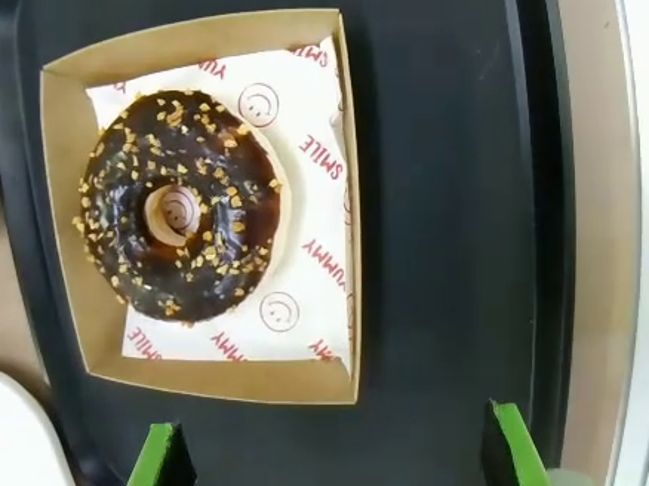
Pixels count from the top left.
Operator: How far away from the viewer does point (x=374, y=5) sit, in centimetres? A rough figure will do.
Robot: 20 centimetres.
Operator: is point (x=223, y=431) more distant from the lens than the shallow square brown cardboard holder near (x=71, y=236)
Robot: Yes.
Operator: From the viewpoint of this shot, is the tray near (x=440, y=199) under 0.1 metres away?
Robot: No.
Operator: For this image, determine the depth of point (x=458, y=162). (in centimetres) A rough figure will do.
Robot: I'd estimate 21 centimetres.
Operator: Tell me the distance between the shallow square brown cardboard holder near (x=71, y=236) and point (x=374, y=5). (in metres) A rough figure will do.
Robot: It comes to 0.16 metres.
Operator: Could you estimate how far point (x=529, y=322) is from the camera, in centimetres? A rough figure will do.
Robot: The depth is 22 centimetres.
